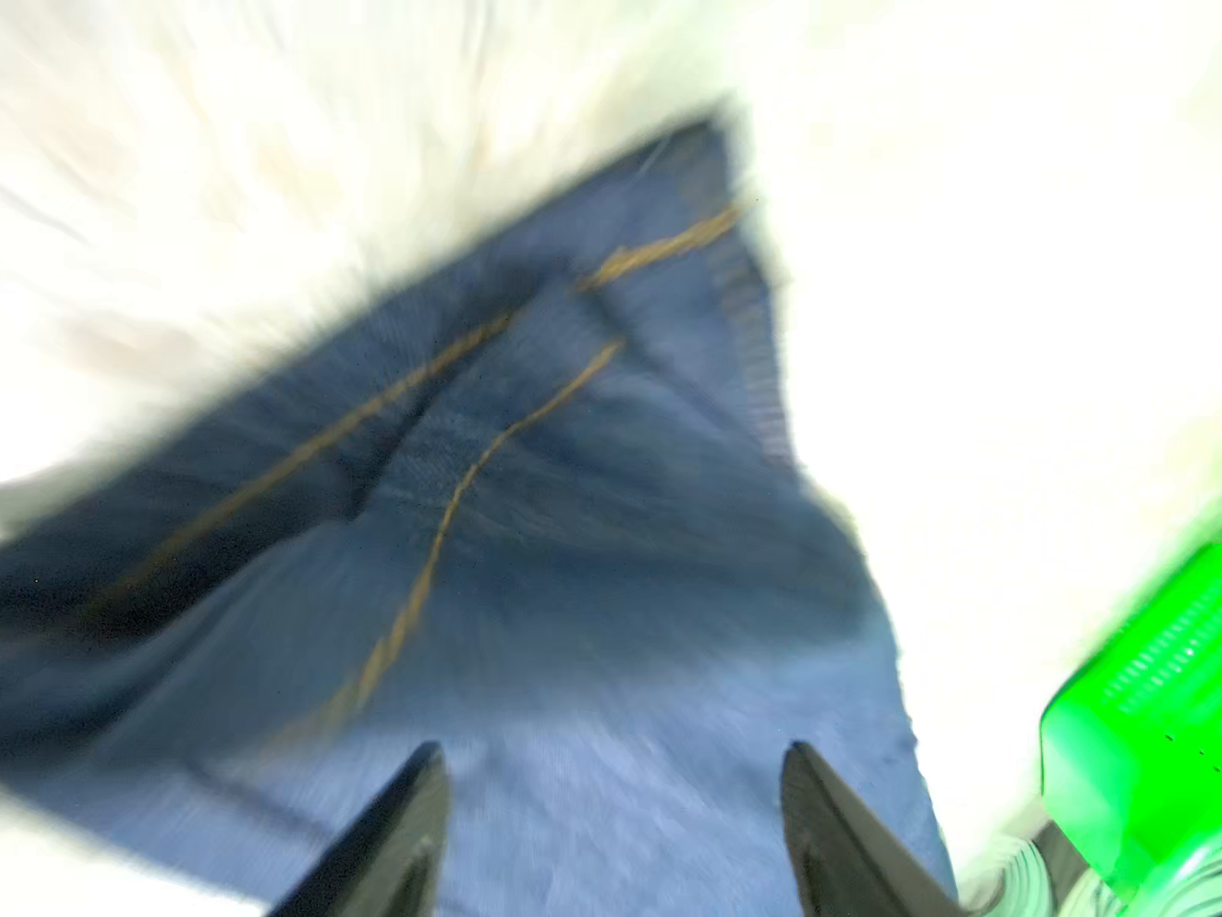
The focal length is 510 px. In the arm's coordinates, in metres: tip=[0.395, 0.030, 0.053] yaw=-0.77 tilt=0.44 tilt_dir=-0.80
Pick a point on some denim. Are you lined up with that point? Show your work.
Denim: at (490, 539)
Going straight down, the gripper lands at: (538, 619)
Gap right in the image ~ -0.010 m
Gap up in the image ~ 0.026 m
Image right, in the arm's axes = (cos(yaw), sin(yaw)) = (cos(-0.77), sin(-0.77)) = (0.718, -0.696)
Image up, in the arm's axes = (-sin(yaw), cos(yaw)) = (0.696, 0.718)
Move = gap right * image right + gap up * image up = -0.010 * (0.718, -0.696) + 0.026 * (0.696, 0.718) = (0.011, 0.026) m
Goal = tip + move = (0.395, 0.030) + (0.011, 0.026) = (0.406, 0.056) m
Length of the move = sqrt(0.011**2 + 0.026**2) = 0.028 m
Lined up (within 0.02 m)? 0.028 >= 0.02, so no
